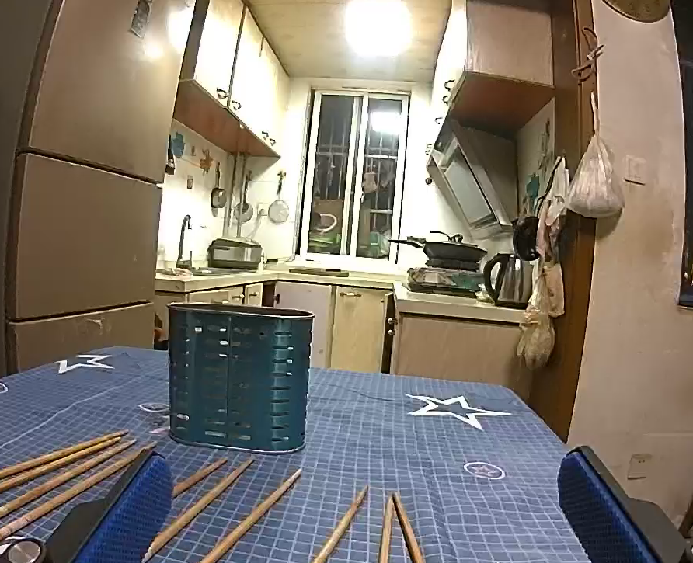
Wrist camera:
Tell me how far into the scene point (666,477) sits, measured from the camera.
Its depth is about 52.5 inches.
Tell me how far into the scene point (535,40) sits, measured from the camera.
Its depth is about 62.9 inches.
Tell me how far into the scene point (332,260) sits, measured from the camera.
Its depth is about 145.4 inches.
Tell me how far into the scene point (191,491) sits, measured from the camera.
Its depth is about 13.9 inches.
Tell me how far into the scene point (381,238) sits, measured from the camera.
Its depth is about 146.8 inches.
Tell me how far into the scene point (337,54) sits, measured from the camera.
Its depth is about 121.2 inches.
